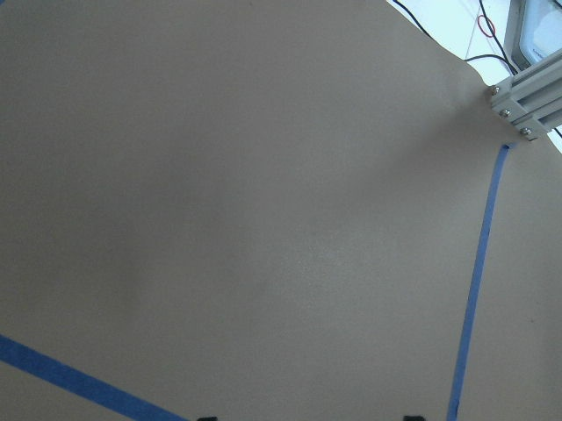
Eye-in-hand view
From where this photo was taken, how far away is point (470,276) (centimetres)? 34.8cm
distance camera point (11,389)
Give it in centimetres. 19.3cm
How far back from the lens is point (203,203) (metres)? 0.261m
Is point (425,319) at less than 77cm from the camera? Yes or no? Yes
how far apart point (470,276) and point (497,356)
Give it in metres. 0.067m
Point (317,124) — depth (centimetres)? 32.1cm
